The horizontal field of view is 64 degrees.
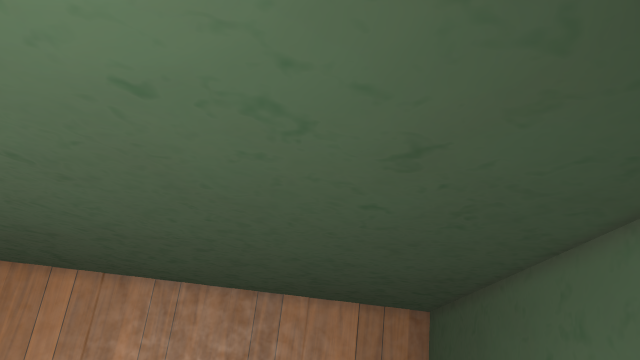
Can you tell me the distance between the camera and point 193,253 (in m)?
1.452

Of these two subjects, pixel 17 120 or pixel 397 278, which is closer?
pixel 17 120

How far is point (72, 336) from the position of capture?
187.8 centimetres

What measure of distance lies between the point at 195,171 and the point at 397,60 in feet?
1.496

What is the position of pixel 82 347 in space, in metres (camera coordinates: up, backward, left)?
(-0.616, -1.867, 0.873)

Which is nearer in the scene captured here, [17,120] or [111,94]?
[111,94]

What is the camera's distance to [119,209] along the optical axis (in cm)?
110.7

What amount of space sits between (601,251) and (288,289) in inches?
45.89

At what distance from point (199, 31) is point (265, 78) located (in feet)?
0.302

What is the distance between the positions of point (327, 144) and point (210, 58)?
8.61 inches

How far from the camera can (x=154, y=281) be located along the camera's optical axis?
6.462 feet

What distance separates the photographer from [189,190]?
0.936 m

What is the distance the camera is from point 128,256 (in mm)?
1601

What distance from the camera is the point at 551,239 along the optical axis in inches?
38.38

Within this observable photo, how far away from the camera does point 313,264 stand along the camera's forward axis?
1416mm

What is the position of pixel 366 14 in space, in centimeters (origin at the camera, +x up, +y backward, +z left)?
(14.4, -44.2, -4.0)

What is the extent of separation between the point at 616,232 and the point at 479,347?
0.681 m

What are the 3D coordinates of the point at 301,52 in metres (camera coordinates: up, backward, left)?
(0.126, -0.504, 0.018)

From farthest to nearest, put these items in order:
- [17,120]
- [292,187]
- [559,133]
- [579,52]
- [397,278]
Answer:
[397,278] → [292,187] → [17,120] → [559,133] → [579,52]

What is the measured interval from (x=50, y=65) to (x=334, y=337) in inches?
62.51

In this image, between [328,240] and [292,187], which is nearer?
[292,187]

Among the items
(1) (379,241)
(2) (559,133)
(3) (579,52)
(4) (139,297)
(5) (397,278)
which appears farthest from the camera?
(4) (139,297)

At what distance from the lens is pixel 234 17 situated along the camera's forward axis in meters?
0.465
